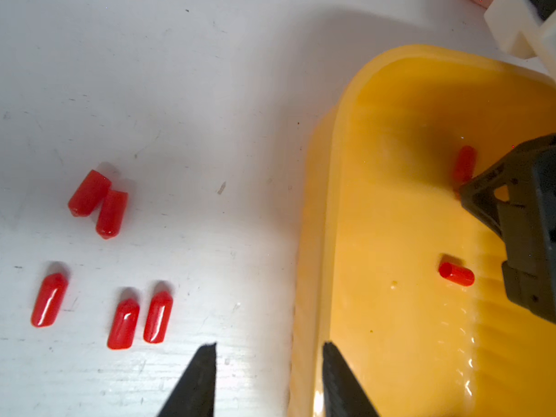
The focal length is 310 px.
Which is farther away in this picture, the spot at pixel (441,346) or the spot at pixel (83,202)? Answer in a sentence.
It's the spot at pixel (441,346).

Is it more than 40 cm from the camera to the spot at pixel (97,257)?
No.

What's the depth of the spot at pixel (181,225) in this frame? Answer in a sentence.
It's about 17.8 cm away.

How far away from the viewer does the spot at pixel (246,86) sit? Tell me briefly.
Close to 18.4 cm.

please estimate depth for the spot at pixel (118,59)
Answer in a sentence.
It's roughly 16.5 cm from the lens.

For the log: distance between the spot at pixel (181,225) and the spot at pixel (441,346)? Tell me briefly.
Just about 19.3 cm.

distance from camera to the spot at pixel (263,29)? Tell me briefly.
About 18.6 cm.

